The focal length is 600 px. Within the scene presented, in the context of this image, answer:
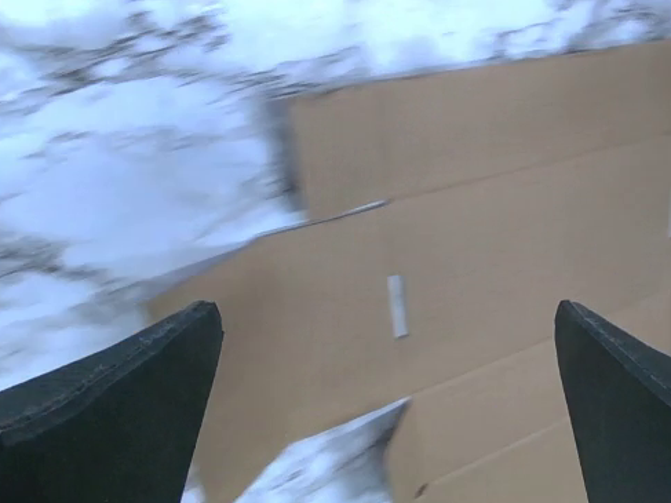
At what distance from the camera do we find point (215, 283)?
22.5 centimetres

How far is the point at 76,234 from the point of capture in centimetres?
20.4

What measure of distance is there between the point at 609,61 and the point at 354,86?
5.24 inches

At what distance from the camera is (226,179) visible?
217 mm

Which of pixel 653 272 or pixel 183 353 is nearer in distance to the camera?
pixel 183 353

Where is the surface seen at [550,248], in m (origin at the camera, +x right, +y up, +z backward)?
(0.106, 0.001, -0.282)

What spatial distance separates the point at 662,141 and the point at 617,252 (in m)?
0.064

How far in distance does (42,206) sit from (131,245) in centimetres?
2.9

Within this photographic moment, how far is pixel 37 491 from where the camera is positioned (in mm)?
83

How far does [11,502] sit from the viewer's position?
0.254 ft

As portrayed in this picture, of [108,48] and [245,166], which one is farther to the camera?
[245,166]

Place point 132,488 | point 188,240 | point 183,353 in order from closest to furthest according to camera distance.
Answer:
point 132,488, point 183,353, point 188,240

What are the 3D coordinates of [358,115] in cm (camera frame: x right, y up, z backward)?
(1.0, 5.2, -22.9)

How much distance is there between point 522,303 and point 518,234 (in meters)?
0.036

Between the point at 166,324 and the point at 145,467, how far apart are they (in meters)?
0.030

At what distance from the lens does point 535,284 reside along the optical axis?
0.932 ft

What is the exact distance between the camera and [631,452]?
0.094 metres

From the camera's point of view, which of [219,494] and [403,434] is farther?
[403,434]

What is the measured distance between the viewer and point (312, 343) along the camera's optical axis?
9.67 inches

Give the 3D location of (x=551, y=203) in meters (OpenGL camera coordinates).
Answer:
(0.104, 0.023, -0.276)

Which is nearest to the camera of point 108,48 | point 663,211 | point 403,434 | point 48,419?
point 48,419

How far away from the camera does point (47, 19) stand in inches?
7.33

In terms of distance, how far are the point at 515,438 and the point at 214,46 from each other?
0.237 m
